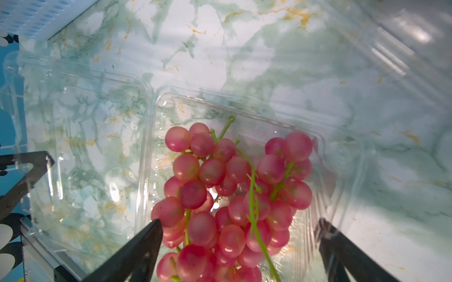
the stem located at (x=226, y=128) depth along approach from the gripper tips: 77 mm
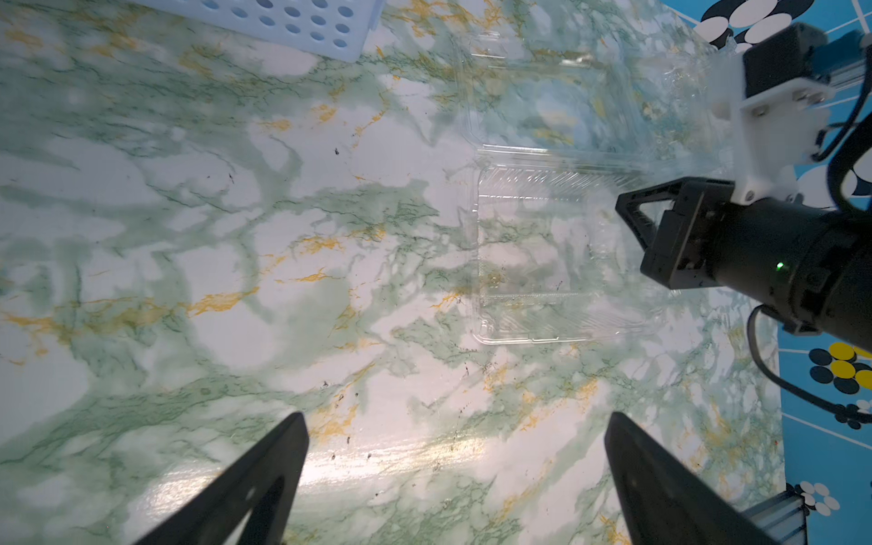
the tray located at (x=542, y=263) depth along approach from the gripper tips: 218 mm
